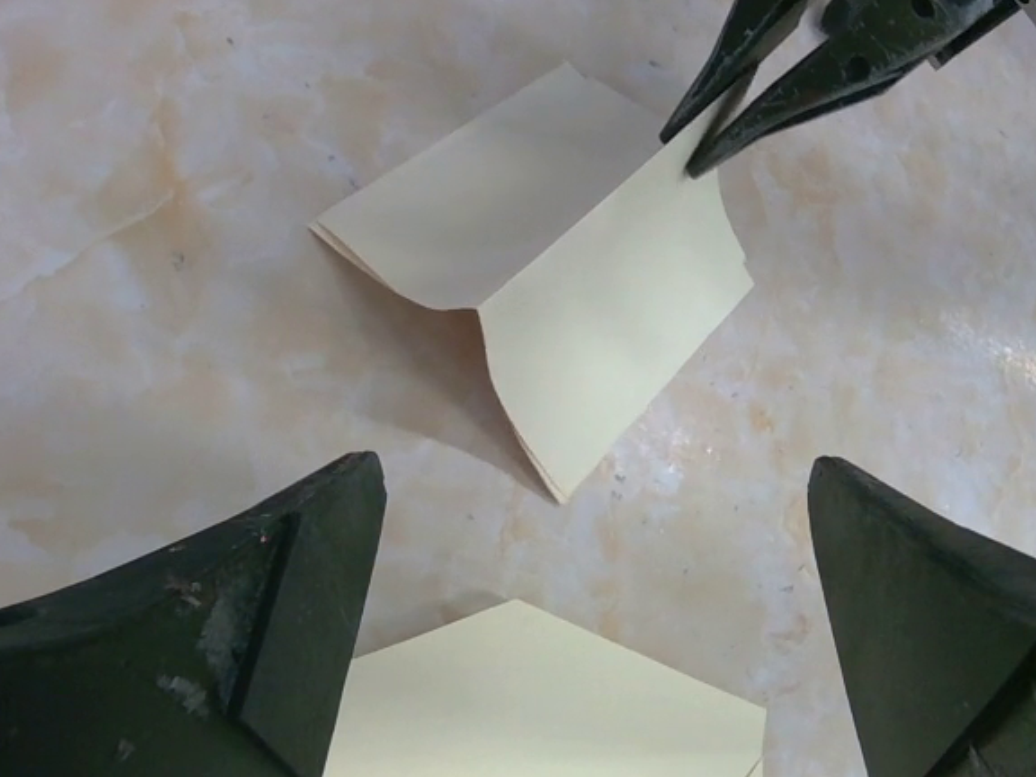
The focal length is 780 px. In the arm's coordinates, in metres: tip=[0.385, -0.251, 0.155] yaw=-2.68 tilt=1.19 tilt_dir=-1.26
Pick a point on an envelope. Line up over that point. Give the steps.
Envelope: at (506, 711)
Spot straight below the gripper: (450, 540)
Offset right in the picture: about 0.022 m
Offset up in the picture: about -0.057 m
Picture right, in the arm's axes = (cos(yaw), sin(yaw)) = (cos(-2.68), sin(-2.68)) = (-0.895, -0.445)
Picture up, in the arm's axes = (-sin(yaw), cos(yaw)) = (0.445, -0.895)
Move = offset right * picture right + offset up * picture up = 0.022 * (-0.895, -0.445) + (-0.057) * (0.445, -0.895) = (-0.045, 0.041) m
New position = tip + move = (0.385, -0.251) + (-0.045, 0.041) = (0.340, -0.210) m
Length of the move = sqrt((-0.045)^2 + 0.041^2) = 0.061 m
Lined up to begin with (within 0.02 m)? 0.061 >= 0.02, so no
